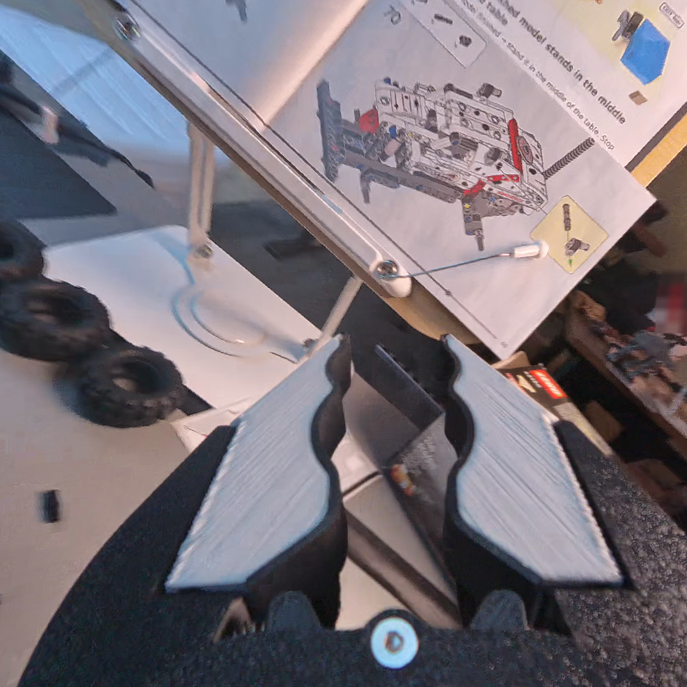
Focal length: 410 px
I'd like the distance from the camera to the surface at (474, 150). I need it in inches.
9.3
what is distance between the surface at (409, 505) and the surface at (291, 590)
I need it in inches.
11.4
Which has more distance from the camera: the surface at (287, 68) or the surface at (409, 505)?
surface at (409, 505)
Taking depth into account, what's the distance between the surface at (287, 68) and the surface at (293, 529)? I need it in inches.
10.1
